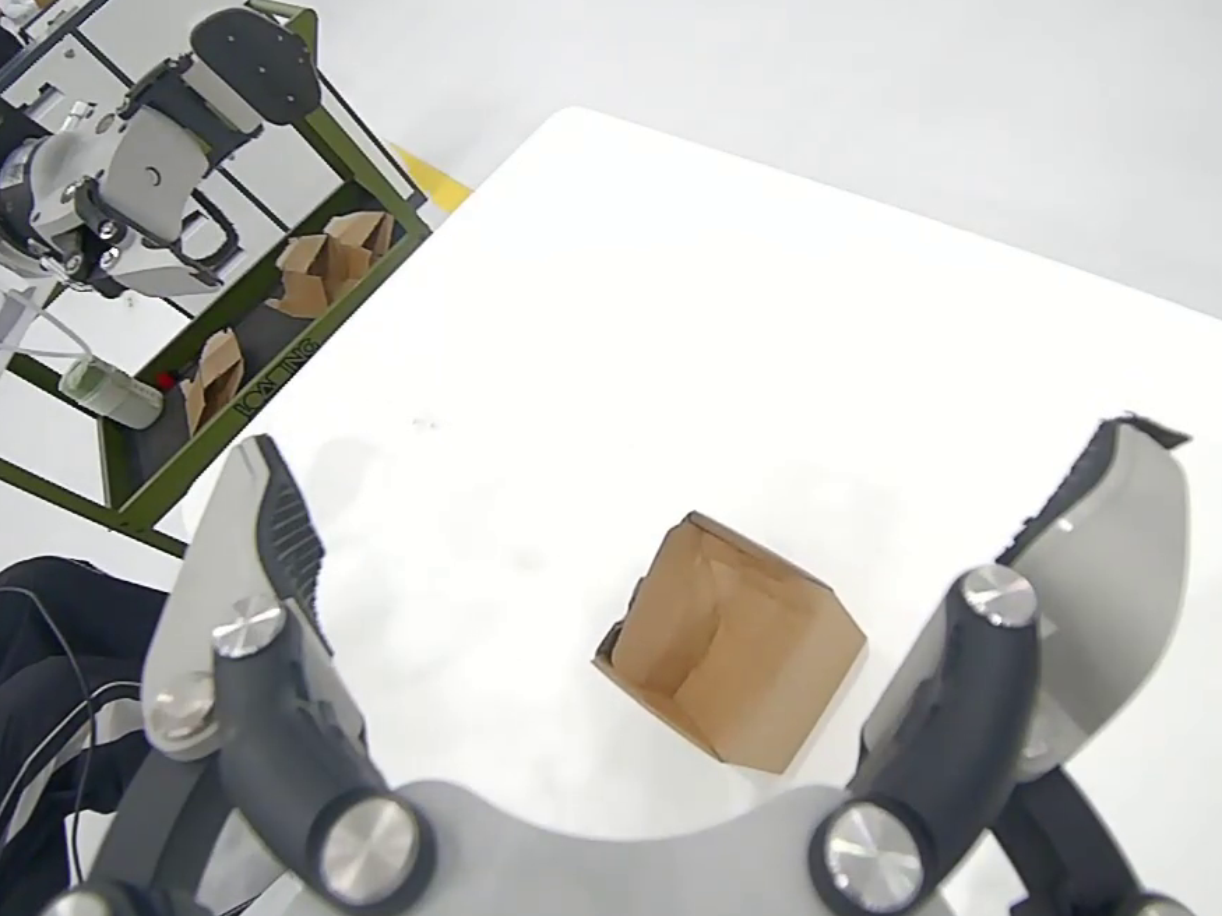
For my lab report, what is the width of the cardboard box @ x=732, y=644? Answer: 10.6 cm.
If I drew a straight line from the cardboard box @ x=732, y=644 to the small brown cardboard carton @ x=222, y=362, how long would it be? Answer: 111.4 cm.
Guess how far the cardboard box @ x=732, y=644 is from the lens. Answer: 30.1 cm.
